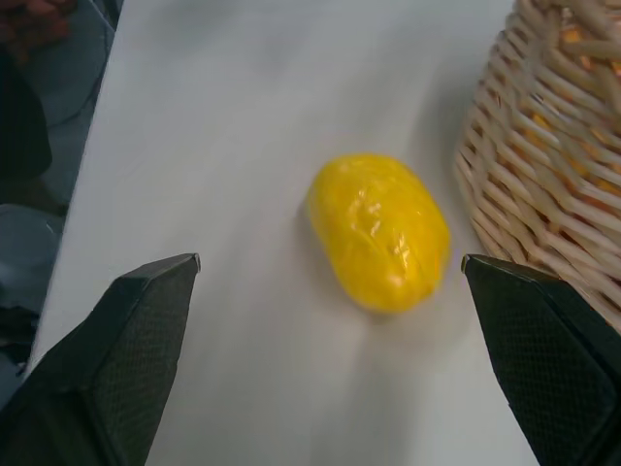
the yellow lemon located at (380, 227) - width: 5 centimeters
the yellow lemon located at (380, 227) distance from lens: 15 centimeters
